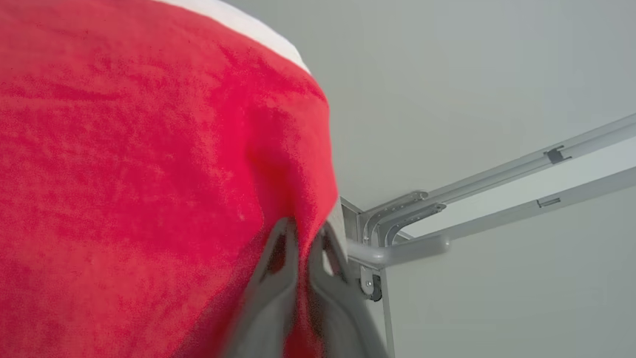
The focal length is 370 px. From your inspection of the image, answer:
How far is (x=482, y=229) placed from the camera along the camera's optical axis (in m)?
0.76

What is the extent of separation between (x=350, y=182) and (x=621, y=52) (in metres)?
0.52

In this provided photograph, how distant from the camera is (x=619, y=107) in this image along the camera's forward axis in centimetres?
63.8

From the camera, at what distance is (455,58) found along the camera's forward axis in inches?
22.83

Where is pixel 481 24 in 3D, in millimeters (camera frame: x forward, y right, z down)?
(534, 233, -222)

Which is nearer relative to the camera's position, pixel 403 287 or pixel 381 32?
pixel 381 32

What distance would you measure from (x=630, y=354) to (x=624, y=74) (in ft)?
1.45

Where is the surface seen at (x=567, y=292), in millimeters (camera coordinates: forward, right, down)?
(617, 436, 198)

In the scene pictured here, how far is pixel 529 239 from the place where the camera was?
0.69 metres

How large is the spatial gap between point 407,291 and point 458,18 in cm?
56.9

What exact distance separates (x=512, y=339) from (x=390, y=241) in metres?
0.37

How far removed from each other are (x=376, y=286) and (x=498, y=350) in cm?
30.6

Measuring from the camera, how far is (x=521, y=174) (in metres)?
0.77

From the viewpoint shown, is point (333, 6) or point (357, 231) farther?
point (357, 231)

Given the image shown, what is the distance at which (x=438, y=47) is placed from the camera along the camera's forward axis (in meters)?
0.56

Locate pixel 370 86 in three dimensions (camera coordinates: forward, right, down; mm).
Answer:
(625, 87, -156)

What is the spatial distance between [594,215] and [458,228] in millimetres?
241

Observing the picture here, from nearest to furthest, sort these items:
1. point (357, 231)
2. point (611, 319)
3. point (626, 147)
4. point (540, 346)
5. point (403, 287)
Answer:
point (611, 319)
point (540, 346)
point (626, 147)
point (403, 287)
point (357, 231)

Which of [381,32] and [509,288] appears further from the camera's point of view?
[509,288]

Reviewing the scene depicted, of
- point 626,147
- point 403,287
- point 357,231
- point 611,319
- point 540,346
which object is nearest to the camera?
point 611,319

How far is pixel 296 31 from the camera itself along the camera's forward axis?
0.54m

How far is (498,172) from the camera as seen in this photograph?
775mm

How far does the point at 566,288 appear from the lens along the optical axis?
24.39 inches
